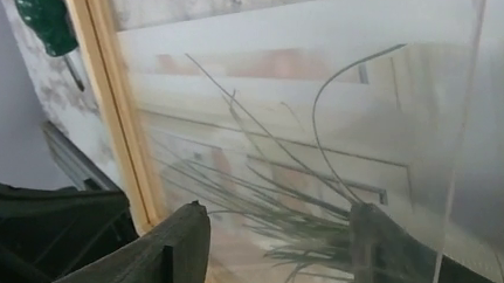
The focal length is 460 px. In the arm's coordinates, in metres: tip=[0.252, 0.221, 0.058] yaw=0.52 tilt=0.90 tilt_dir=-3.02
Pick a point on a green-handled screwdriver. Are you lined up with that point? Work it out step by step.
Green-handled screwdriver: pixel (40, 5)
Where the gripper would land if it went straight down: (362, 169)
Gap right in the image ≈ -0.329 m
Gap up in the image ≈ 0.004 m
Image right, in the arm's axes = (cos(yaw), sin(yaw)) = (cos(0.52), sin(0.52)) = (0.868, 0.497)
Image up, in the arm's axes = (-sin(yaw), cos(yaw)) = (-0.497, 0.868)
Move = gap right × image right + gap up × image up = -0.329 × (0.868, 0.497) + 0.004 × (-0.497, 0.868) = (-0.288, -0.160) m
New position = tip + move = (0.252, 0.221) + (-0.288, -0.160) = (-0.036, 0.061) m
Distance to move = √((-0.288)² + (-0.160)²) = 0.329 m
Lined up (within 0.02 m)? 0.329 ≥ 0.02, so no
